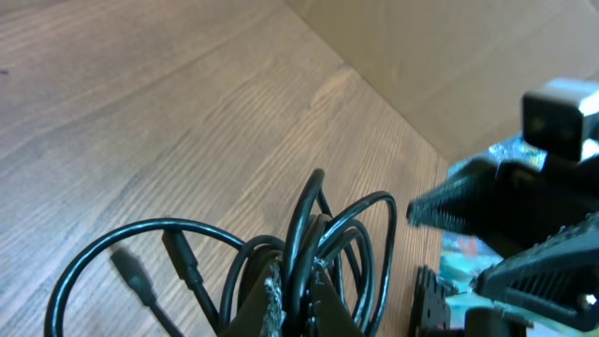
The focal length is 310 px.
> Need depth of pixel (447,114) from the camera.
about 79.5 cm
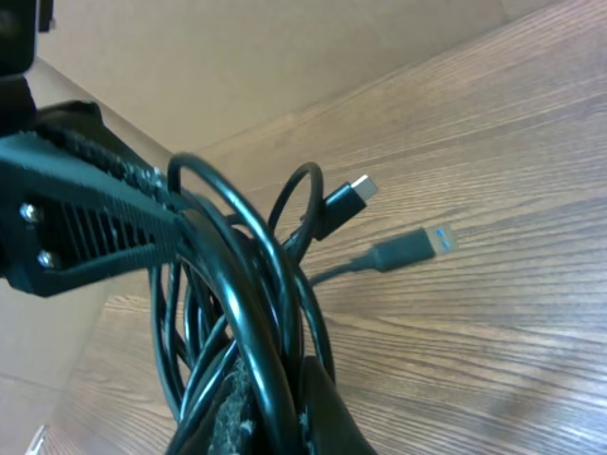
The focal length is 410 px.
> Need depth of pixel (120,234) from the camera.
about 15.5 cm
